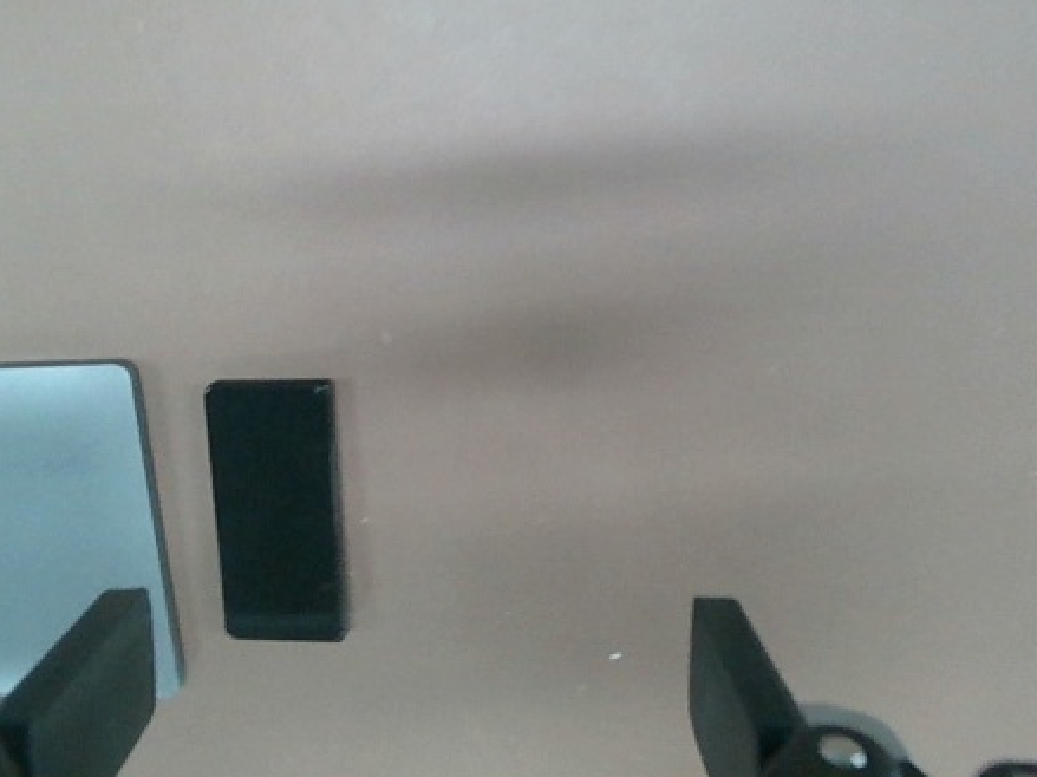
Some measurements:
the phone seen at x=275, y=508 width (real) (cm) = 7.4
